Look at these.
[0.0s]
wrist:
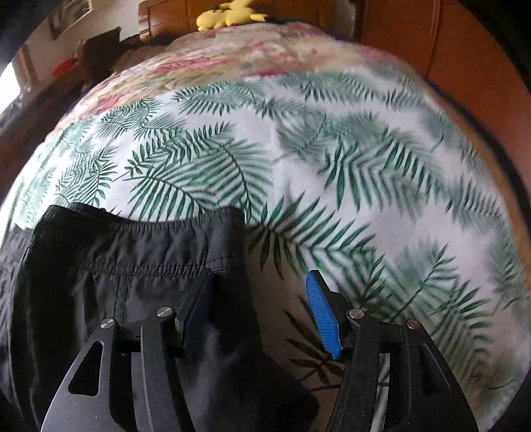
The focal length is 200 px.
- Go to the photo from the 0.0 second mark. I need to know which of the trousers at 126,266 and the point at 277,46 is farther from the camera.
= point at 277,46
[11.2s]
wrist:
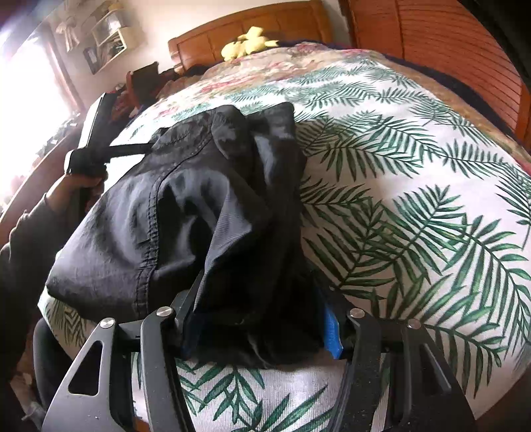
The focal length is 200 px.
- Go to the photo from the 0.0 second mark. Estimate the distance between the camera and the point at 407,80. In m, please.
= 0.262
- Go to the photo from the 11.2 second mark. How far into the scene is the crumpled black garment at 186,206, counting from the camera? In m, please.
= 0.130
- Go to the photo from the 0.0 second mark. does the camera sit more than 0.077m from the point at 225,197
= yes
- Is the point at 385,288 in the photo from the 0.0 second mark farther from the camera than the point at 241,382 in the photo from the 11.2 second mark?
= yes
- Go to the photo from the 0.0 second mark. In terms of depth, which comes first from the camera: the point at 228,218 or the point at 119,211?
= point at 228,218
